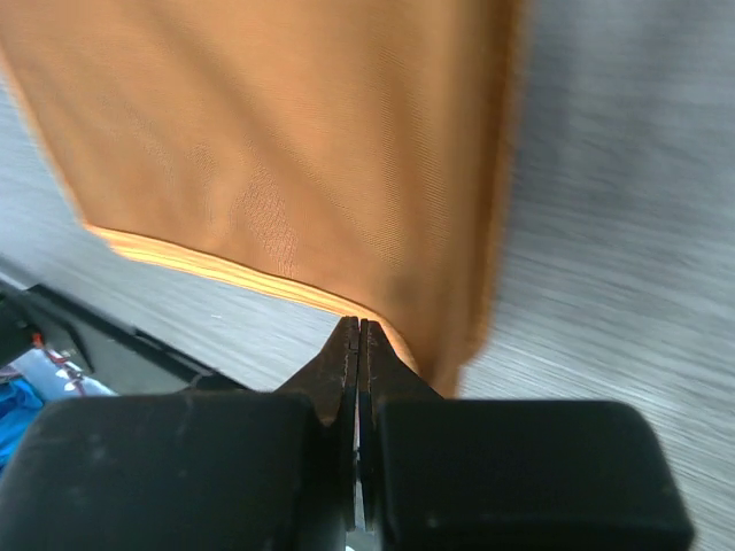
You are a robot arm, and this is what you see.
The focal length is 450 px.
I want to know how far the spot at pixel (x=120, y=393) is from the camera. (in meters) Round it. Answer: around 0.44 m
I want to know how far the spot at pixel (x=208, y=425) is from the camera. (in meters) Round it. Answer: around 0.03 m
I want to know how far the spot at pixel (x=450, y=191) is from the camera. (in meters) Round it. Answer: around 0.12 m
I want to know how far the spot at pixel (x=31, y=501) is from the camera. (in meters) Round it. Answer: around 0.03 m
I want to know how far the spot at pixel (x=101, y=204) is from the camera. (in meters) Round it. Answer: around 0.24 m
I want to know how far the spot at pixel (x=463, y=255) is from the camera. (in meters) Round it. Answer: around 0.14 m
